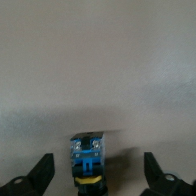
- jaw tip to the yellow button near (87, 157) distance: 0.9 in.
